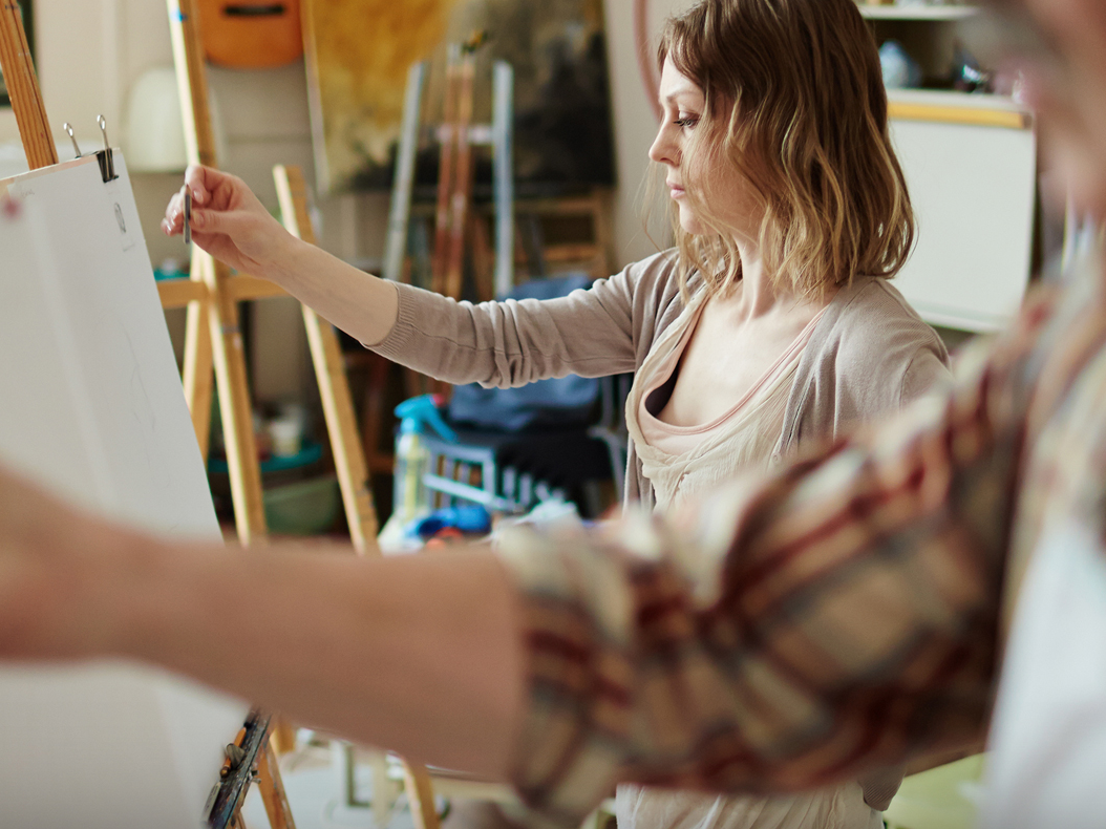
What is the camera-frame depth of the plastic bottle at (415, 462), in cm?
321.9
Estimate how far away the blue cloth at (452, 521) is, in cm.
256.2
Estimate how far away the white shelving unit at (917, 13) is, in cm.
289.1
